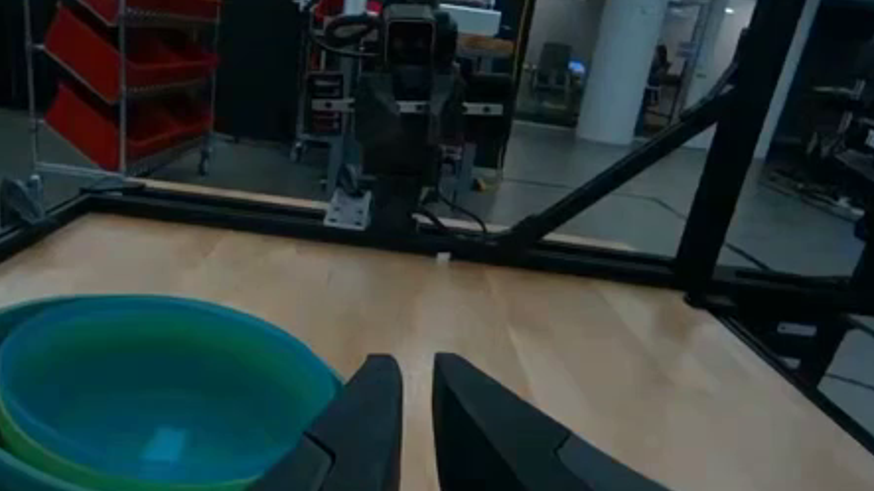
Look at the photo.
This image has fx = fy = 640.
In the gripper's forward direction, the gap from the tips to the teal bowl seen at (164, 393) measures 16 cm.
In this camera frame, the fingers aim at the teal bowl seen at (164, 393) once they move down.
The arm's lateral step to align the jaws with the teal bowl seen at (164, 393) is 10 cm left.
